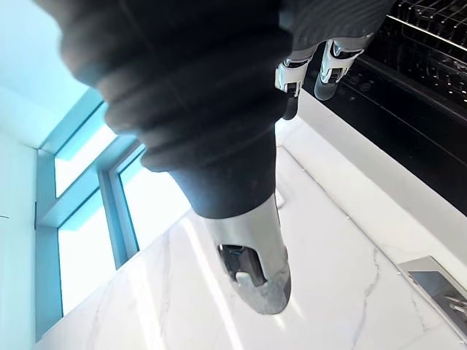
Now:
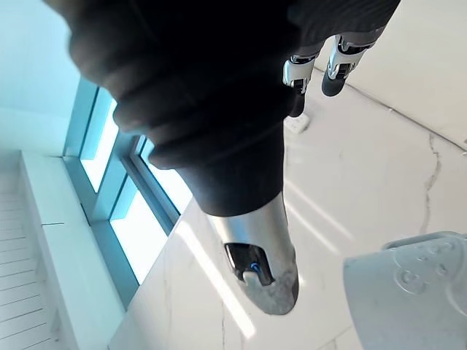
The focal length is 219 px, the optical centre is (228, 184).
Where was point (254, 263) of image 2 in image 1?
on the gripper
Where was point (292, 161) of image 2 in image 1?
hidden
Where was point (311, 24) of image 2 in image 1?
on the gripper
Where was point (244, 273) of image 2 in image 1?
on the gripper
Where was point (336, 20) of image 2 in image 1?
on the gripper
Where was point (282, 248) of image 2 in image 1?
on the gripper
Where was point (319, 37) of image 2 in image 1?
on the gripper
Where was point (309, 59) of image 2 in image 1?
on the gripper
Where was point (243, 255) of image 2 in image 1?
on the gripper
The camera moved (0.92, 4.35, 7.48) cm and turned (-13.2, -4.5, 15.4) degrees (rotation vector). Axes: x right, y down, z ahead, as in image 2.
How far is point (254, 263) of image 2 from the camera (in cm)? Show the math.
Same point in image 1: it moves with the camera, so can't triangulate
Depth by eye ≈ 7.2 cm
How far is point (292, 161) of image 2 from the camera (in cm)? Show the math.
Same point in image 1: hidden, so can't triangulate
Depth by eye ≈ 75.0 cm
